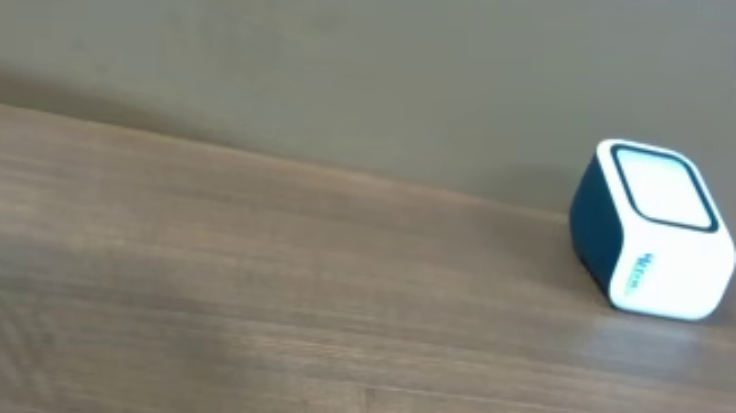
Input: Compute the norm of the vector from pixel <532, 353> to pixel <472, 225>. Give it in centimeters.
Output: 16.6 centimetres.
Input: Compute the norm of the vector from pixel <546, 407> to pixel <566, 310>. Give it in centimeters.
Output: 11.8 centimetres.
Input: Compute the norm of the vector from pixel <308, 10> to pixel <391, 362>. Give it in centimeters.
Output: 30.0 centimetres.
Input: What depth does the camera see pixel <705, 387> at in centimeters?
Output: 47.8 centimetres.
